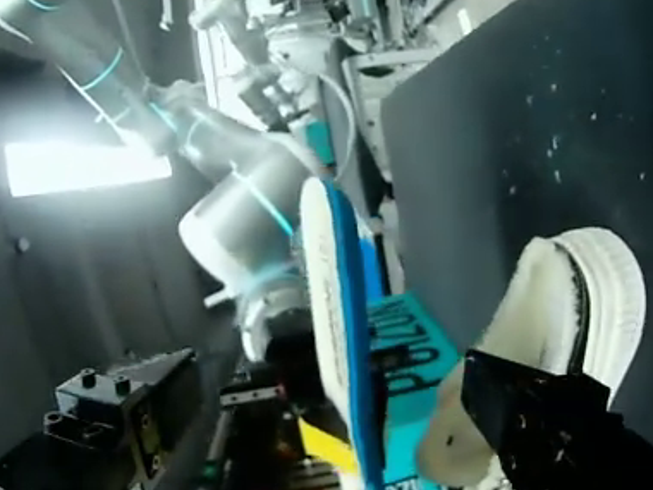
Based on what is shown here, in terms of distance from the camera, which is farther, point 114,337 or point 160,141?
point 114,337

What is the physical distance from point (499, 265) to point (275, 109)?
1.37m

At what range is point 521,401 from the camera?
0.221 feet

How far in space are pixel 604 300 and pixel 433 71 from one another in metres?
0.33

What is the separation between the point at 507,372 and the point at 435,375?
41.1cm

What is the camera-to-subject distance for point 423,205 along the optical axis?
1.808ft

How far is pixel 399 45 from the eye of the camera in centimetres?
256.4

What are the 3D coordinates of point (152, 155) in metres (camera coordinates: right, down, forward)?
(-0.329, -0.166, 0.614)

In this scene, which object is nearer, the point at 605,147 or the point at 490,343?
the point at 605,147

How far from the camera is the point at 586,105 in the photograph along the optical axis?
153 millimetres

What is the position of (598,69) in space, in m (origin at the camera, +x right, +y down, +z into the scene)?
(0.142, -0.090, 0.133)

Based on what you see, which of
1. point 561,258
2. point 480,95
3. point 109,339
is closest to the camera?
point 561,258

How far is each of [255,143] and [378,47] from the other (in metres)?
3.02

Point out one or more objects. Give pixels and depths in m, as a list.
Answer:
- insole (344,377): 0.136 m

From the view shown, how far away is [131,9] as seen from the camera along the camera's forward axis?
3466 millimetres

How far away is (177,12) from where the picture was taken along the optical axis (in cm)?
421.2

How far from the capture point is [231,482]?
3.15 meters

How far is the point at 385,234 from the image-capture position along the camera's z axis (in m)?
1.44
